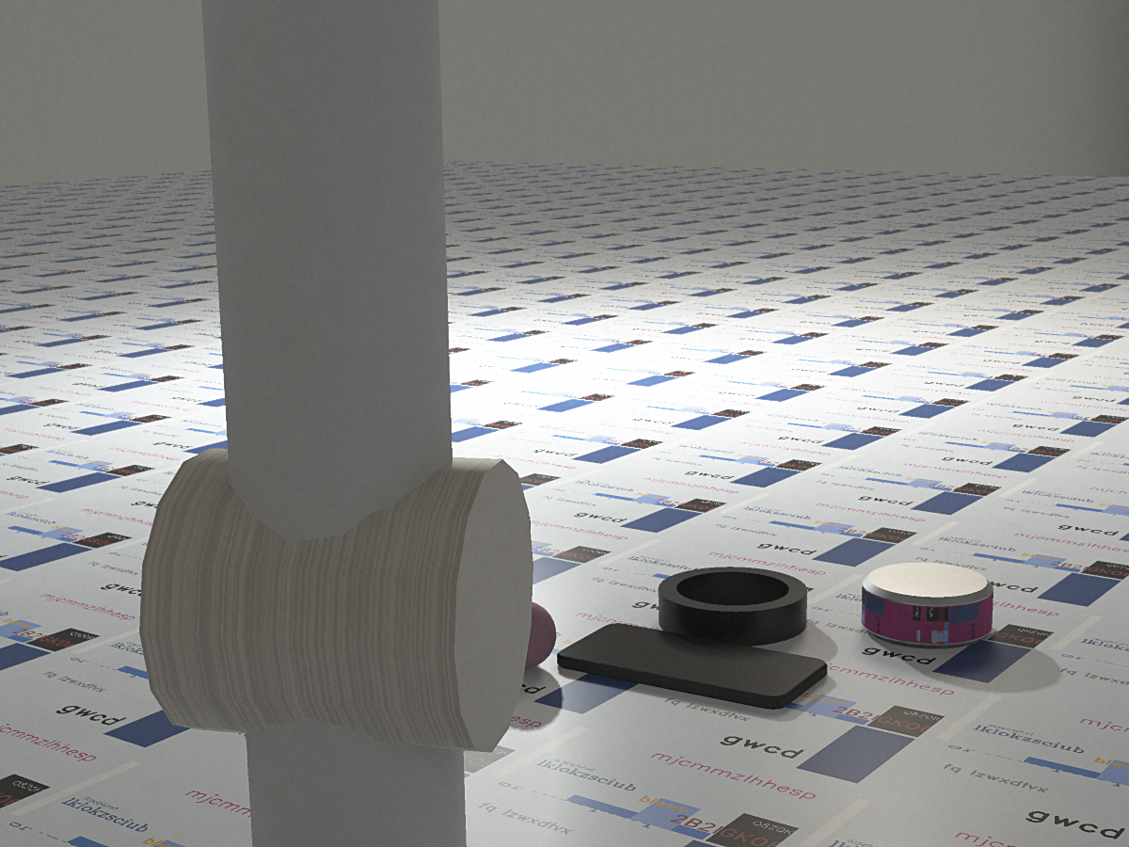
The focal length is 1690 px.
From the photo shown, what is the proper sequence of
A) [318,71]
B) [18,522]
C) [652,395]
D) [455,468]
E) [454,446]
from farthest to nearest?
[652,395] → [454,446] → [18,522] → [455,468] → [318,71]

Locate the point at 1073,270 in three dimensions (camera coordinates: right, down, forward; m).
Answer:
(0.906, -0.272, 3.018)

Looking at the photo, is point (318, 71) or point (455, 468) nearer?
point (318, 71)

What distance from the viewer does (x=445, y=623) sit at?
0.585 metres

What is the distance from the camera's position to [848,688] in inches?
40.34

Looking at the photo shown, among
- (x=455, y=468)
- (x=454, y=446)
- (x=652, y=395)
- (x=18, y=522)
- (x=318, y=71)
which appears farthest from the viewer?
(x=652, y=395)

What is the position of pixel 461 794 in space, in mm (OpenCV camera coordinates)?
(-40, 145, 662)

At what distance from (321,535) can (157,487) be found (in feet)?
3.250

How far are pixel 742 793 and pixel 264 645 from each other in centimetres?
36.0

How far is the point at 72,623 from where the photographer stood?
3.843 ft

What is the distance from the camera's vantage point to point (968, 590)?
1.095 metres

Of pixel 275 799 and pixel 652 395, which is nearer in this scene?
pixel 275 799

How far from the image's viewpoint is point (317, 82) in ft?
1.869

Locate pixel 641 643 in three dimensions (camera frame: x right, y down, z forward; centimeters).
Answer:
(4.9, 14.1, 108.6)

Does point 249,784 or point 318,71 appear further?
point 249,784

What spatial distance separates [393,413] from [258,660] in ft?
0.330

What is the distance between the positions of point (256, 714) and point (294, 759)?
22 millimetres

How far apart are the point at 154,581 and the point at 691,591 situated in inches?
24.16

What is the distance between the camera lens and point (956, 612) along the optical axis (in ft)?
3.550

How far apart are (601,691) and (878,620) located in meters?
0.200

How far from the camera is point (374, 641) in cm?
59.1

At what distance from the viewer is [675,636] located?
1098 mm

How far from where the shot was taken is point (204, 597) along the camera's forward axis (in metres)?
0.606
